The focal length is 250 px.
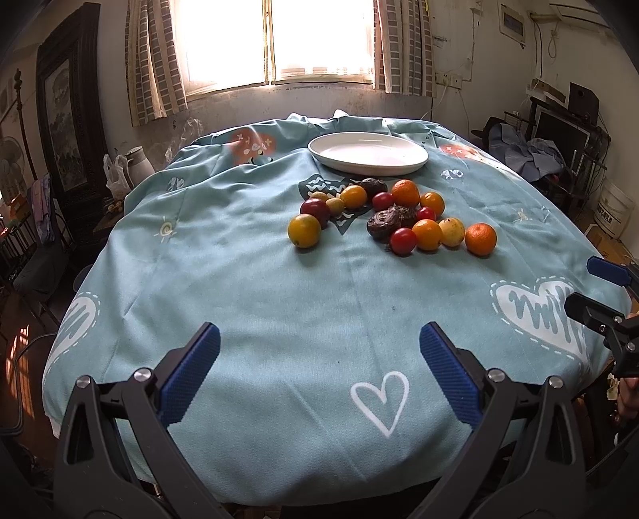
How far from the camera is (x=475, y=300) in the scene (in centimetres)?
21.5

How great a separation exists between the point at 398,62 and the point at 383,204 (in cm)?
99.8

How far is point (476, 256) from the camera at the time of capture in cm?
26.7

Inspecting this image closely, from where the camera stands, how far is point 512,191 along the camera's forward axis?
0.398 metres

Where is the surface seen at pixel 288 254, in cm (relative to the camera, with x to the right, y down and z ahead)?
(-3.6, 0.2, 28.2)

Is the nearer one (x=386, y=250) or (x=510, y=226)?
(x=386, y=250)

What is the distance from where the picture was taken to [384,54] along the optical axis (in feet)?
2.684

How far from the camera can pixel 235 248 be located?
0.961 ft

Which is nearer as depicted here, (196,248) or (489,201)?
(196,248)

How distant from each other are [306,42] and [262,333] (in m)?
1.352

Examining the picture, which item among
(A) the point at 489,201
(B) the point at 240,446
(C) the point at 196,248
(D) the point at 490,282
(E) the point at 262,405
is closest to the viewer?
(B) the point at 240,446

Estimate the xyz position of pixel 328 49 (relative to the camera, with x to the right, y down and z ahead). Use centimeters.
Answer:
(4.4, -105.5, 94.7)

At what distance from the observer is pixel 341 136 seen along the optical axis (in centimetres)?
56.6

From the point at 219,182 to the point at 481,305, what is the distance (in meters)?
0.419

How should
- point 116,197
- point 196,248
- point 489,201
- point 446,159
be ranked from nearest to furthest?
1. point 196,248
2. point 489,201
3. point 446,159
4. point 116,197

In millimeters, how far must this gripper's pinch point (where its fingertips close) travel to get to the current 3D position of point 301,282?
121

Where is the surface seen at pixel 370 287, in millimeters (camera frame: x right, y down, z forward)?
(51, 34, 242)

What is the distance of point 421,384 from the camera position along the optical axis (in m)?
0.151

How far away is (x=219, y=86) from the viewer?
1000 mm

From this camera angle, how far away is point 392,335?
0.195 m

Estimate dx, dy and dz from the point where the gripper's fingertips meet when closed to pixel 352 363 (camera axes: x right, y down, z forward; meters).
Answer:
(0.025, 0.051, 0.044)

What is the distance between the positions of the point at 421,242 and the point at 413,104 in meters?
1.287

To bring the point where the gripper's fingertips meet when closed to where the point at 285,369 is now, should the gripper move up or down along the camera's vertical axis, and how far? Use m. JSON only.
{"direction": "down", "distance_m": 0.055}

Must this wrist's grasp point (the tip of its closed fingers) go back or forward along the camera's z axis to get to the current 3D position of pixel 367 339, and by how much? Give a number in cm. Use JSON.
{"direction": "forward", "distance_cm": 6.3}

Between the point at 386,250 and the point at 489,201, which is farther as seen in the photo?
the point at 489,201

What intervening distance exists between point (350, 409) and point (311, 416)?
0.027 m

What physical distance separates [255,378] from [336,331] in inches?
3.10
